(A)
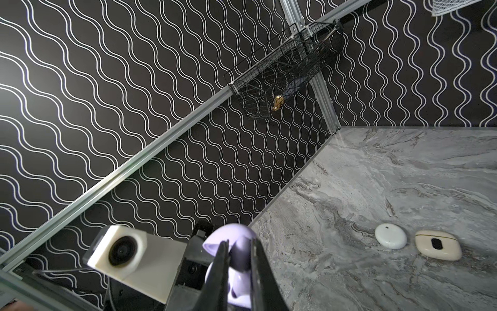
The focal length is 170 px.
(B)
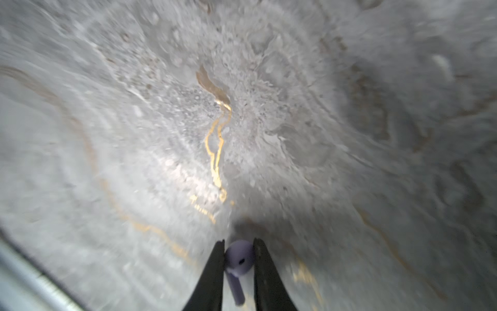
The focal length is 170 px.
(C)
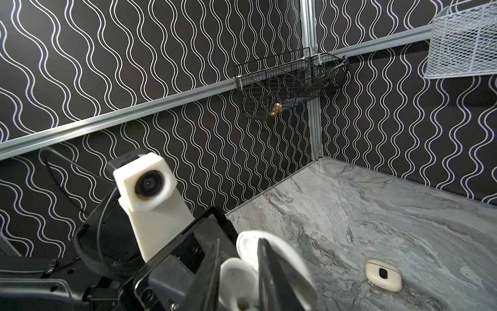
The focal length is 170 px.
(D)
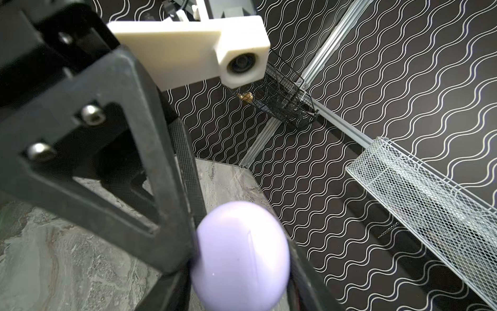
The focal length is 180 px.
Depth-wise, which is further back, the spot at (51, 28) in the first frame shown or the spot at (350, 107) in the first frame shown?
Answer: spot at (350, 107) in the first frame shown
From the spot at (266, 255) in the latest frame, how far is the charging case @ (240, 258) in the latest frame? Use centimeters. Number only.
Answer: 1.2
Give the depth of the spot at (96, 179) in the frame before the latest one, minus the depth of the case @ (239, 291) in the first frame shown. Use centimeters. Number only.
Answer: 38.4
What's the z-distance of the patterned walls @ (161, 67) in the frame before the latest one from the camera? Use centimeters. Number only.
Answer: 46.3
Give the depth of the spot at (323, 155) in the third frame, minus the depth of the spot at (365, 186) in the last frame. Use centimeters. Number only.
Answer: 39.0
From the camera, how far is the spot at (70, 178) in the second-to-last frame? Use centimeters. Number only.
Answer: 42.0
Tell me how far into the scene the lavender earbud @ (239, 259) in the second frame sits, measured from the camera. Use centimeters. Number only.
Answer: 9.0
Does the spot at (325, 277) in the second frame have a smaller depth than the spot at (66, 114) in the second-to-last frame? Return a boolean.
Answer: true
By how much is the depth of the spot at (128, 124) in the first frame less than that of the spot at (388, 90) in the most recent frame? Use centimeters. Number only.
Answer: 11.5
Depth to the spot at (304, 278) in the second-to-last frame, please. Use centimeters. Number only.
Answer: 8.3
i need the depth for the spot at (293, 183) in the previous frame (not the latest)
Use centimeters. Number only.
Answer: 67.0
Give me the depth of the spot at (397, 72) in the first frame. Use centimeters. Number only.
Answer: 52.5
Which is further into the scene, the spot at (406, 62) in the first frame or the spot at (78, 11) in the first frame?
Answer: spot at (406, 62) in the first frame
